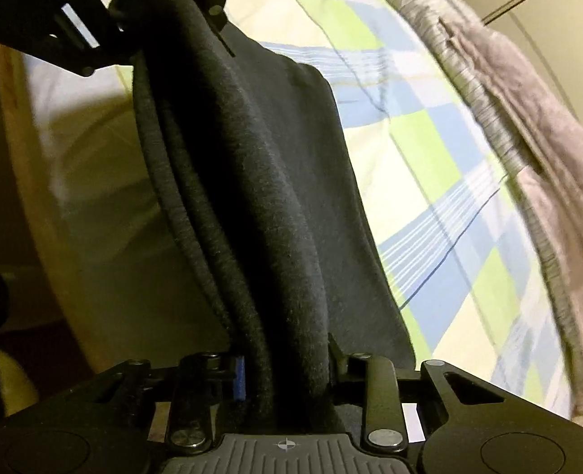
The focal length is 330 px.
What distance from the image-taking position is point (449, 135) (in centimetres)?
56.1

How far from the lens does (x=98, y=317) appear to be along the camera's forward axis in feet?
0.57

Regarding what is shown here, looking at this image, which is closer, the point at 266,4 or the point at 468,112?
the point at 266,4

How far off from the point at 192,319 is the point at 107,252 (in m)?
0.07

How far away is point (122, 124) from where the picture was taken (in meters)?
0.22

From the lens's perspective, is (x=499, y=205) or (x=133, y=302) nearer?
(x=133, y=302)

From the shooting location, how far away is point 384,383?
78 millimetres

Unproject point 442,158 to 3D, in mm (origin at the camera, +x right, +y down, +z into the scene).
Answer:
(246, -132, 502)

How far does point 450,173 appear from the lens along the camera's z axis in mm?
502

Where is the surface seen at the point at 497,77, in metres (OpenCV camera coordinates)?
(0.516, -0.410, 0.657)

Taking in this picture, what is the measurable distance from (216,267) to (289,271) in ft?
0.07

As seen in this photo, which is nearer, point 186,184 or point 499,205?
point 186,184

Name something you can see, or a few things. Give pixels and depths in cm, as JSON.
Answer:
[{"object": "fuzzy dark garment", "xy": [251, 182], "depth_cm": 9.6}, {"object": "checked bedsheet", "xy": [445, 182], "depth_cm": 47.7}]

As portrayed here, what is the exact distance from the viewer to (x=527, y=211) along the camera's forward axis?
26.76 inches

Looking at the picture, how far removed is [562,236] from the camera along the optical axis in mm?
631

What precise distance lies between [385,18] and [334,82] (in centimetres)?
40.2

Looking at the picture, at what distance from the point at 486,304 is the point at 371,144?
0.945 ft

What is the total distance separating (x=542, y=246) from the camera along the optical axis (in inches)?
26.45
